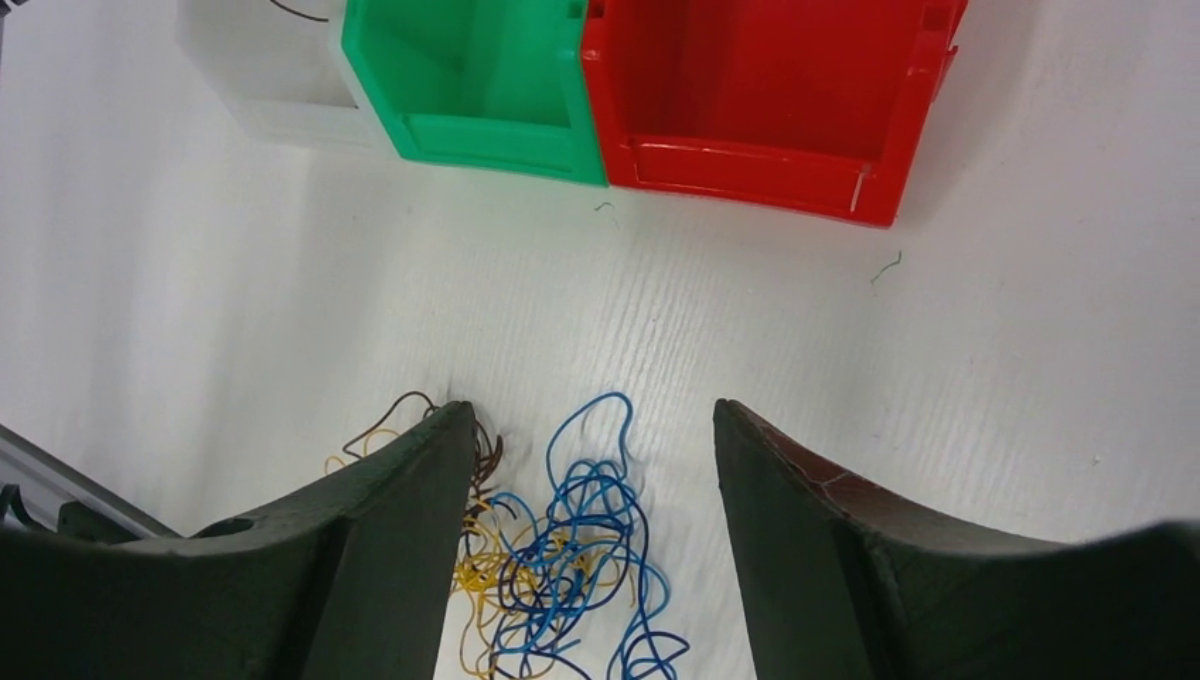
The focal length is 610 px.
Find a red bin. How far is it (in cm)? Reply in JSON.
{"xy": [764, 95], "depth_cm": 27.4}
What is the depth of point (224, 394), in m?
0.436
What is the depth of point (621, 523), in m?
0.309
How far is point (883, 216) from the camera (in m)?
0.229
